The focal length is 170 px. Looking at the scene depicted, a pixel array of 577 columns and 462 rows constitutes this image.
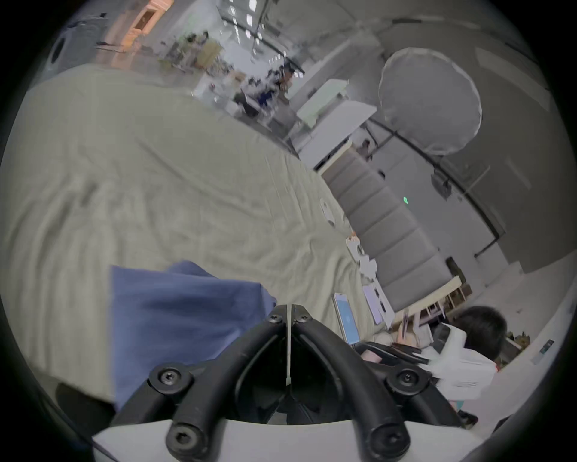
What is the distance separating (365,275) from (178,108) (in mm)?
1126

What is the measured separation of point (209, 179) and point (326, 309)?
453 mm

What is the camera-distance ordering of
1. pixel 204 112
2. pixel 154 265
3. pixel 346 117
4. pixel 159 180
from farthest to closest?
pixel 346 117 > pixel 204 112 > pixel 159 180 > pixel 154 265

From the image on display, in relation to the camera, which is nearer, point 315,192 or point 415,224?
point 415,224

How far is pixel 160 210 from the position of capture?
244 mm

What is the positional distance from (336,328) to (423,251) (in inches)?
24.77

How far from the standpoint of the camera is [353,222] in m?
0.996

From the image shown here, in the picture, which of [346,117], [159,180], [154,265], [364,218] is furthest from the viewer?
[346,117]

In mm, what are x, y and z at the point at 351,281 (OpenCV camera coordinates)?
(248, 196, 636)

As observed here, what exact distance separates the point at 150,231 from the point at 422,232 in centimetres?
102.9

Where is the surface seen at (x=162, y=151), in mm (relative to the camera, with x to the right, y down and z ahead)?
(-309, -196, 314)

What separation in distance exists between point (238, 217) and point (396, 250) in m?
0.786

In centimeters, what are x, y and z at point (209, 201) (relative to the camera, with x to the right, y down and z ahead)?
(-17.6, -6.9, 35.2)

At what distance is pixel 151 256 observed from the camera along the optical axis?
0.192m

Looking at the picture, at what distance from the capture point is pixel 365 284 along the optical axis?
2.377 ft

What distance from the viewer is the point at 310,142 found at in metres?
3.317

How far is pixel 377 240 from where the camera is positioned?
2.819ft

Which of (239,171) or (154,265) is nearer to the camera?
(154,265)

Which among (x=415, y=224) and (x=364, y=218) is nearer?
(x=415, y=224)

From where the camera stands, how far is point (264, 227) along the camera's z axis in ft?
1.481

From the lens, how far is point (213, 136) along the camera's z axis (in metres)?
0.567

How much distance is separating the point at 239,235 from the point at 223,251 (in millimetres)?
66

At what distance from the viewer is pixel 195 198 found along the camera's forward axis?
0.323 m
